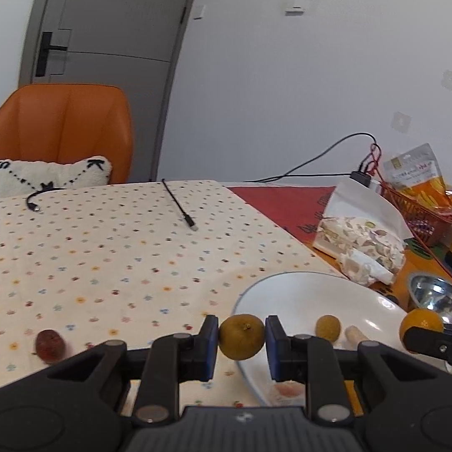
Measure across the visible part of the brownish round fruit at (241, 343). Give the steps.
True size ≈ 2.2 cm
Opposite edges: (241, 314), (241, 360)
Size in pixels = 360 - 314 = 46 px
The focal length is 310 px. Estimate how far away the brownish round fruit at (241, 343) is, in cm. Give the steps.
Depth = focal length × true size / size in pixels = 310 × 2.2 / 46 = 14.8 cm
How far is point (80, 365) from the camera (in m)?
0.081
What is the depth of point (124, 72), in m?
1.372
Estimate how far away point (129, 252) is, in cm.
33.8
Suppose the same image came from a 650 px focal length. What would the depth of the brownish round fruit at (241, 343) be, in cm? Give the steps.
Depth = focal length × true size / size in pixels = 650 × 2.2 / 46 = 31.1 cm
